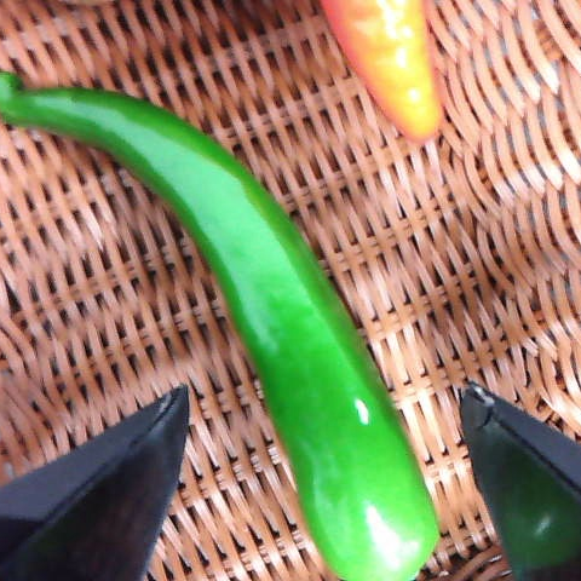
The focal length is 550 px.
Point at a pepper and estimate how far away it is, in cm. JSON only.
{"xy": [368, 508], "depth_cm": 12.3}
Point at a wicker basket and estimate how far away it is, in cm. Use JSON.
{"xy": [516, 253], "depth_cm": 15.2}
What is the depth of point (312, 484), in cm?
12.5
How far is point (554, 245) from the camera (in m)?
0.142
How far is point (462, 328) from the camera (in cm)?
16.0
